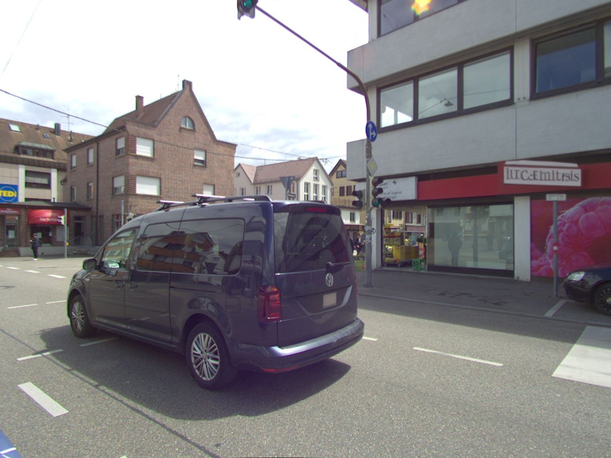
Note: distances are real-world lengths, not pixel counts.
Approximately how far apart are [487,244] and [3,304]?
13.6 meters

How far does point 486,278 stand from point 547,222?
2342 mm

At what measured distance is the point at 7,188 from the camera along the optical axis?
39.3 m

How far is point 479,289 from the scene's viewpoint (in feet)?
33.8

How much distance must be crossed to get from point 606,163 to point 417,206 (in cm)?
549

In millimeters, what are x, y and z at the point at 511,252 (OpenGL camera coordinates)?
(6471, -714, -12484)

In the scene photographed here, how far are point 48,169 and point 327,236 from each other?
166 feet

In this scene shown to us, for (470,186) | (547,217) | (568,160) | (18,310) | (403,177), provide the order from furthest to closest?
(403,177) > (470,186) > (547,217) > (568,160) > (18,310)

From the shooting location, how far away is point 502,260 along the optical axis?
14.3 m

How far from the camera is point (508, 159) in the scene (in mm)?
11616

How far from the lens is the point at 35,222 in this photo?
28179 millimetres

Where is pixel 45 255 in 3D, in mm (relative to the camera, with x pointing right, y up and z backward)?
(-20910, -2076, -29234)

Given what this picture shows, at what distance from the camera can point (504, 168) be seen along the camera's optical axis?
40.1 feet

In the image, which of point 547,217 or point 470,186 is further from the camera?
point 470,186

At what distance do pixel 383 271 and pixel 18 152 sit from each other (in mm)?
51462

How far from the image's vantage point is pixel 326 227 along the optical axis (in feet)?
9.62

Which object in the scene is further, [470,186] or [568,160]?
[470,186]

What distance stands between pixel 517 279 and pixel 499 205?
3.38 m

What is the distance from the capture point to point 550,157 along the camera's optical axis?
37.3 feet

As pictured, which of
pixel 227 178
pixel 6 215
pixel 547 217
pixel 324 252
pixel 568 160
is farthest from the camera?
pixel 227 178

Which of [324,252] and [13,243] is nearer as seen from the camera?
[324,252]

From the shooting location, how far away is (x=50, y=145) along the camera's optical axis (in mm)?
45859

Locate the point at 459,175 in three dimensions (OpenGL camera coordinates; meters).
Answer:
(5.15, 1.74, -13.17)
